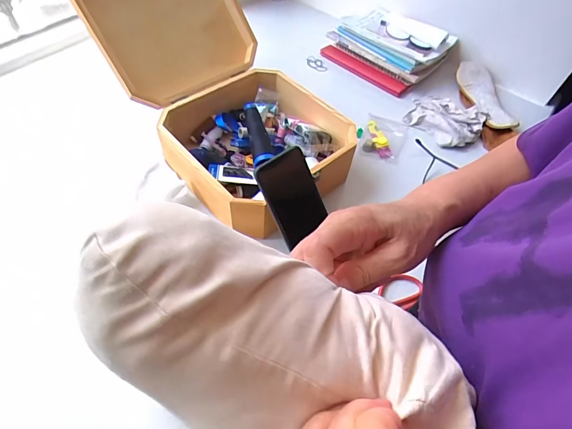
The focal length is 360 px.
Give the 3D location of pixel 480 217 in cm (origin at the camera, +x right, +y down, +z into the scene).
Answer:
(15.4, 0.2, 28.6)

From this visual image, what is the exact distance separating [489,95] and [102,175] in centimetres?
79.1

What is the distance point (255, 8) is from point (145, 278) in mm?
1140

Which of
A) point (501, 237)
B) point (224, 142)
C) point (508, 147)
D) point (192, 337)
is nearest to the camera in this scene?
point (192, 337)

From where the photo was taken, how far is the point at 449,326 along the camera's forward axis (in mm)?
251

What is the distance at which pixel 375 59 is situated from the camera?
2.681ft

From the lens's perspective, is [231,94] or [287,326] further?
[231,94]

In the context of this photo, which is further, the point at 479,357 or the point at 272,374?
the point at 479,357

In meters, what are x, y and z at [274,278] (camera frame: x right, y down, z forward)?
(-0.006, 0.031, 0.176)

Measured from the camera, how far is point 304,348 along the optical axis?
16.8 centimetres

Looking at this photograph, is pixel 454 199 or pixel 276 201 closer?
pixel 454 199

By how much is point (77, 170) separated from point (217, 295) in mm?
532

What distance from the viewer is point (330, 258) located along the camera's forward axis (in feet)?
0.760

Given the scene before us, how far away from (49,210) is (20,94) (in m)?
0.311

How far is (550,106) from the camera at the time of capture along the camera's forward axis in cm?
78.7

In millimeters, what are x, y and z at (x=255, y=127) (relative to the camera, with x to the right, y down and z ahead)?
(-48, -135, 562)

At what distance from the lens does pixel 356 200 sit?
634mm

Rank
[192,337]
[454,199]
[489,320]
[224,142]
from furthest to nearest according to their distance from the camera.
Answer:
[224,142] > [454,199] > [489,320] > [192,337]

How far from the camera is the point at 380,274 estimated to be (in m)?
0.251

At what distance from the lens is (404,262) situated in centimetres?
25.1

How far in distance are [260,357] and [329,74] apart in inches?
31.35

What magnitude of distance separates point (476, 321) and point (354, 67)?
707 millimetres

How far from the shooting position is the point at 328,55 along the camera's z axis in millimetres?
835
